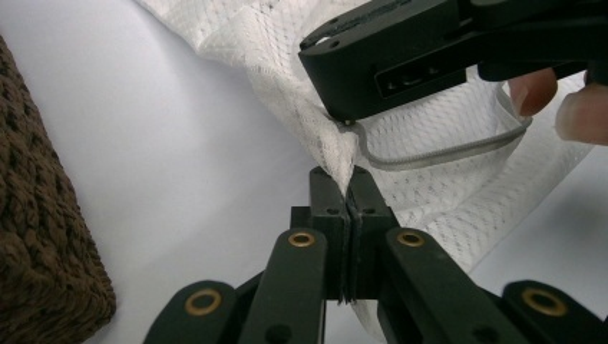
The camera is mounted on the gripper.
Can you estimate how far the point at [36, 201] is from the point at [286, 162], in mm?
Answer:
About 100 millimeters apart.
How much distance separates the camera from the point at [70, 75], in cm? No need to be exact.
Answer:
About 18 centimeters from the camera.
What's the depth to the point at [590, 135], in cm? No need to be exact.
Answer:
That's 8 centimeters.
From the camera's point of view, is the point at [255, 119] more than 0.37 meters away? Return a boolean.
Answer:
false
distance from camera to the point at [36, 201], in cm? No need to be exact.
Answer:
Close to 10 centimeters.
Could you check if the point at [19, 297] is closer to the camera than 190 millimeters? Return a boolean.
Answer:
true
